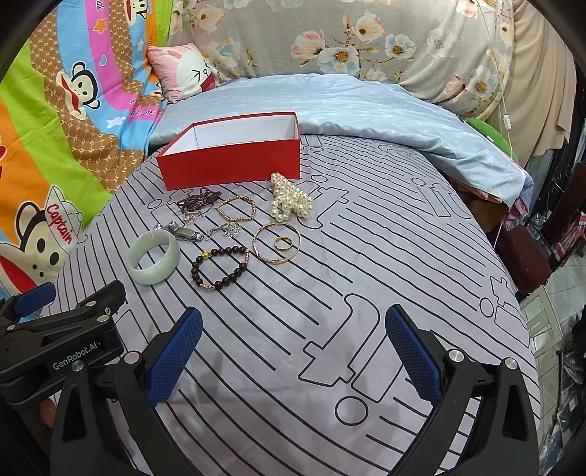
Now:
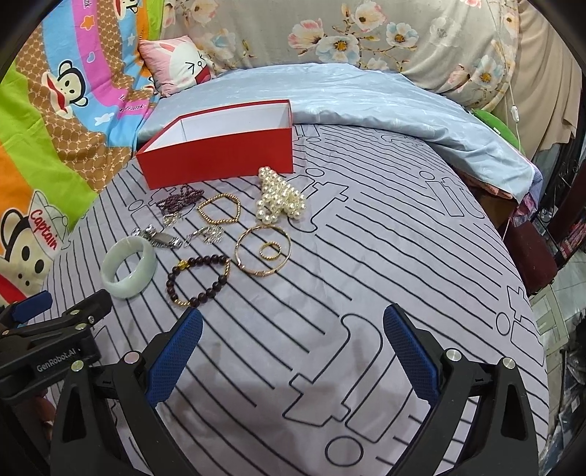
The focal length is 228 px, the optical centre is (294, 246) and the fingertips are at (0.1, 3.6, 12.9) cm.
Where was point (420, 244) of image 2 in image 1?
[411, 239]
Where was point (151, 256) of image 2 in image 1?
[175, 247]
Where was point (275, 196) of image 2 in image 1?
[287, 198]
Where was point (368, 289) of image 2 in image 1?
[366, 274]
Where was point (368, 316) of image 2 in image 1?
[367, 296]
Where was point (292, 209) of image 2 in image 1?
[301, 209]
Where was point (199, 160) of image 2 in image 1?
[214, 165]
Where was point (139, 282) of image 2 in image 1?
[165, 270]
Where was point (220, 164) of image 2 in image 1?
[233, 170]
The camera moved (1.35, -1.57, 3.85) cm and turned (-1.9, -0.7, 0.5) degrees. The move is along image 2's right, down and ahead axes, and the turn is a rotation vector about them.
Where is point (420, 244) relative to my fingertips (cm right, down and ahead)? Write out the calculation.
In image 1: (411, 239)
Lens distortion: large, but it has little effect on this depth
With the camera's turn undone = (411, 239) rotated by (1.9, 0.7, -0.5) degrees = (415, 230)
Disparity in y = 230 - 244 = -14 px
Pixels from centre = 230 - 246 = -16 px
Depth = (focal length * move down - pixels from centre * move ahead) / disparity = (228 * (-1.57) - (-16) * 3.85) / (-14) = (-357.96 - (-61.6)) / (-14) = -296.36 / (-14) = 21.2 cm
Right of the camera ~ 13.3 cm
Down from the camera ~ -0.2 cm
From the fingertips = (right, down, depth) - fingertips = (13.3, -0.2, 21.2) - (0.1, 3.6, 12.9) = (13.2, -3.8, 8.3) cm
Between the fingers? no
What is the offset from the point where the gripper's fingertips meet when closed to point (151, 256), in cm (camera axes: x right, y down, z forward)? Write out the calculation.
In image 1: (175, 247)
Lens distortion: too large to triangulate
Depth ~ 19.8 cm
Right of the camera ~ -14.5 cm
Down from the camera ~ 1.0 cm
From the fingertips = (right, down, depth) - fingertips = (-14.5, 1.0, 19.8) - (0.1, 3.6, 12.9) = (-14.6, -2.6, 6.9) cm
Between the fingers? no
